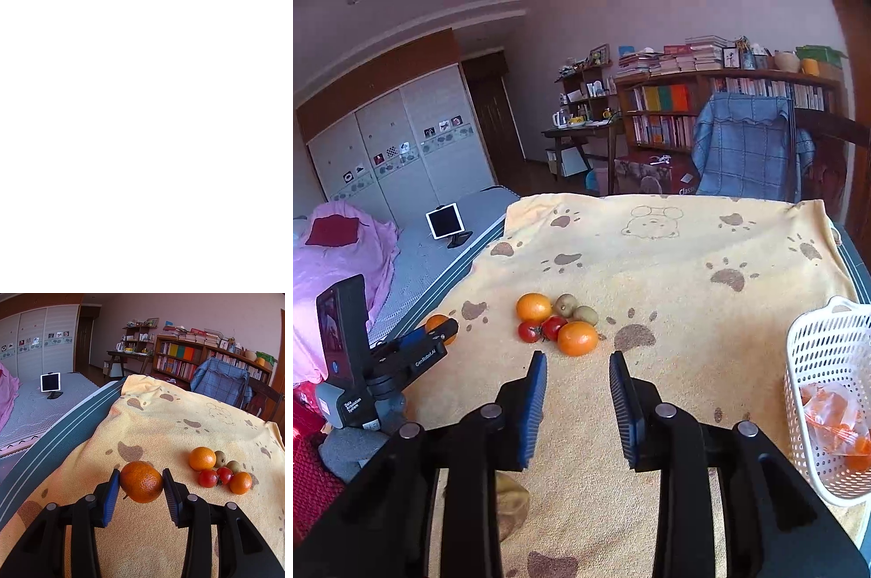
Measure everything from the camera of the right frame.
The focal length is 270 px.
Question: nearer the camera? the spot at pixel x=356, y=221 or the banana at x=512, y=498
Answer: The banana at x=512, y=498

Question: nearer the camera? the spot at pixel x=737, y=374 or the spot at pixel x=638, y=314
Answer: The spot at pixel x=737, y=374

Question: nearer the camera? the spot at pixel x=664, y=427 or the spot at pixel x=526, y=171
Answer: The spot at pixel x=664, y=427

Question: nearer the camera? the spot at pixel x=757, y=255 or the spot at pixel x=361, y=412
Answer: The spot at pixel x=361, y=412

